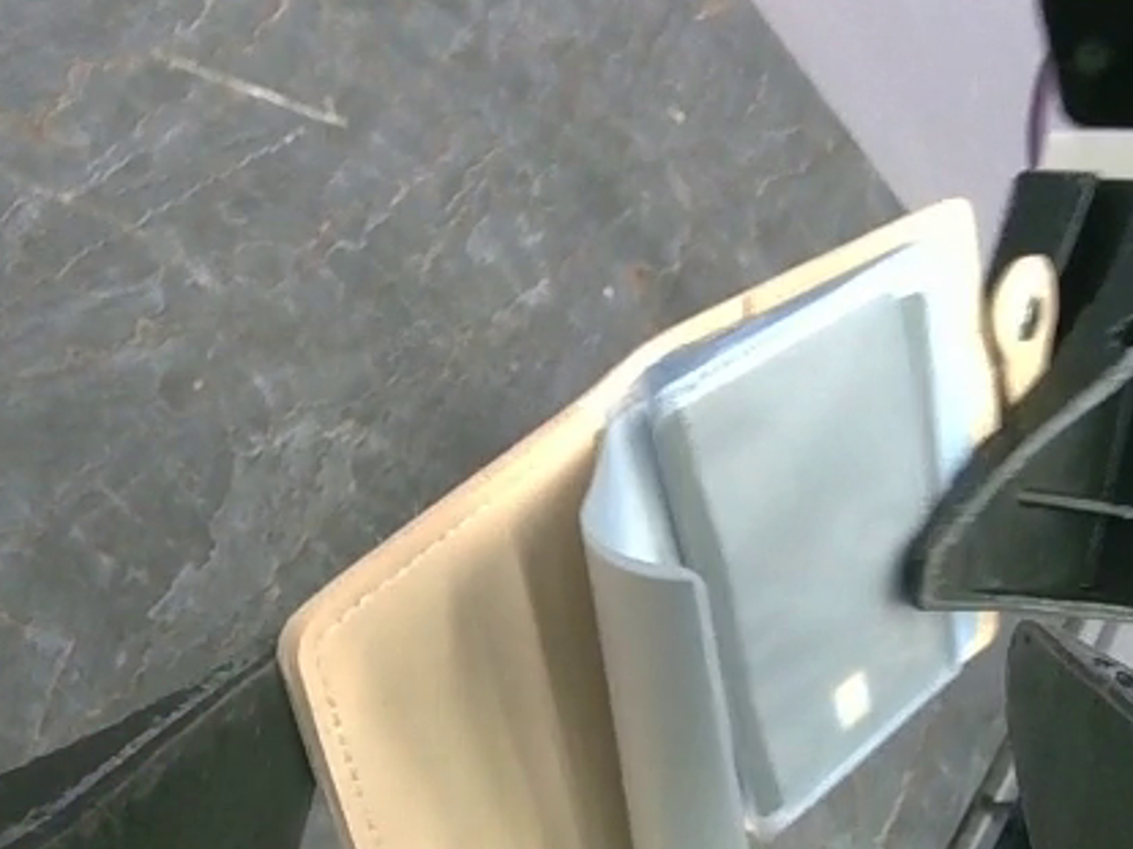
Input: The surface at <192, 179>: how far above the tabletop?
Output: It's 0 mm up.
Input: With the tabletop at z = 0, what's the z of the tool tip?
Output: I'd estimate 201 mm.
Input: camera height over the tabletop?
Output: The camera is at 309 mm.
